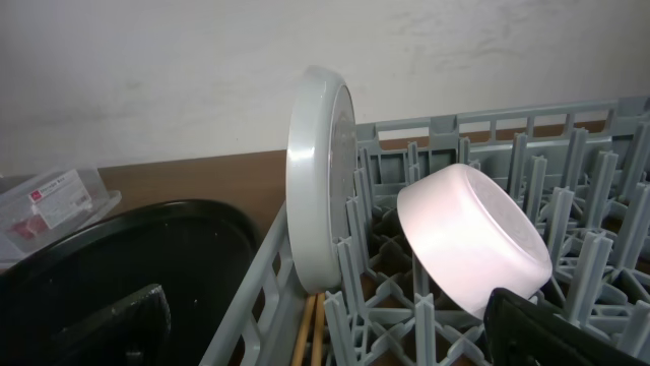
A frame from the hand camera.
the spot at (342, 242) depth from viewpoint ... 239 millimeters
nearest to cam (the chopsticks located at (305, 326)|the tilted bowl located at (472, 239)) ... The tilted bowl
closest between the upright plate located at (320, 173) and the spot at (109, 325) ... The spot at (109, 325)
direct distance the upright plate located at (320, 173)–the spot at (638, 139) ... 358 millimeters
nearest to cam (the spot at (400, 237)|the spot at (230, 27)) ... The spot at (400, 237)
the spot at (604, 196) or the spot at (242, 290) farther away ... The spot at (604, 196)
